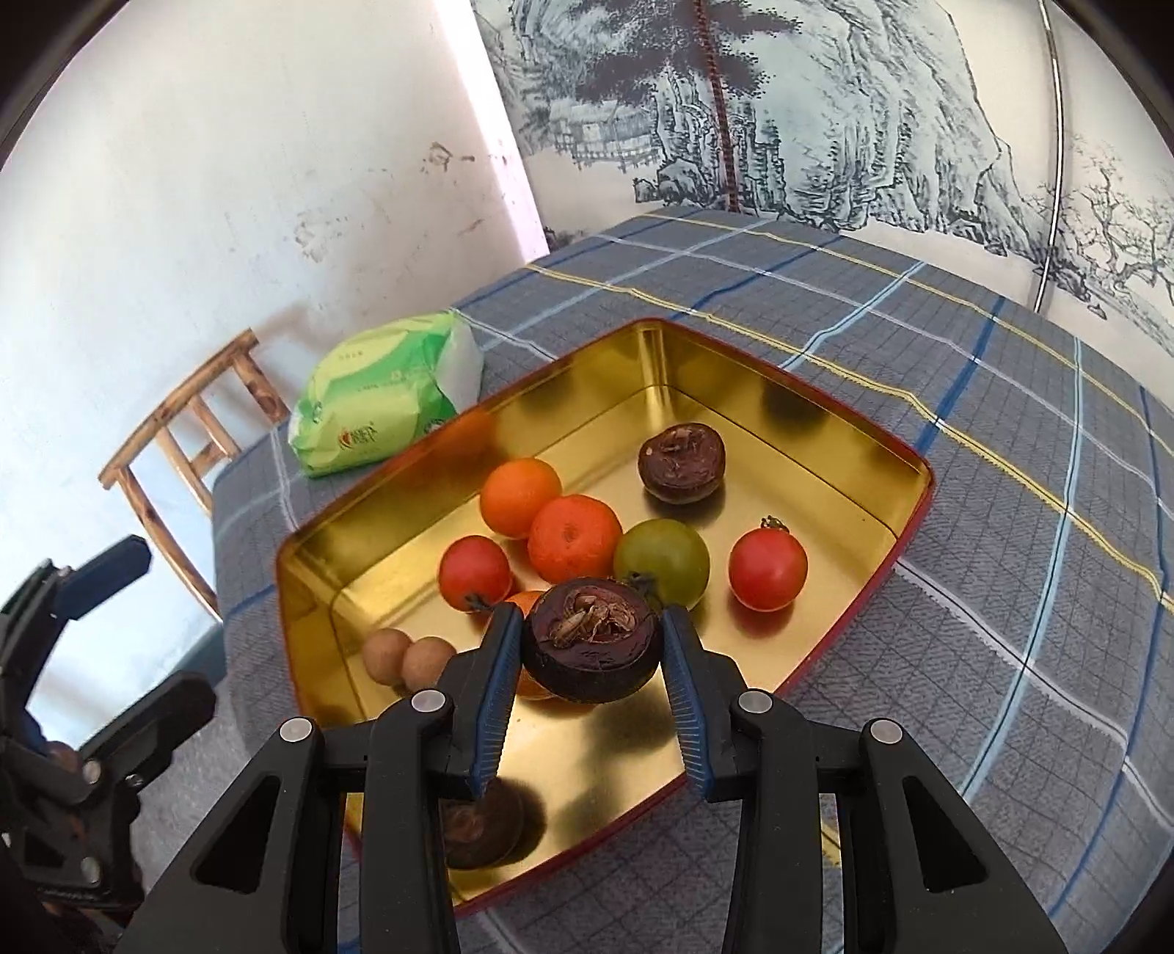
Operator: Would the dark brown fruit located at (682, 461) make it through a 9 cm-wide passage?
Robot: yes
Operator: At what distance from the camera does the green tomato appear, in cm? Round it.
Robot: 15 cm
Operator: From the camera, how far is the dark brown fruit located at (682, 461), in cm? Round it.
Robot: 20 cm
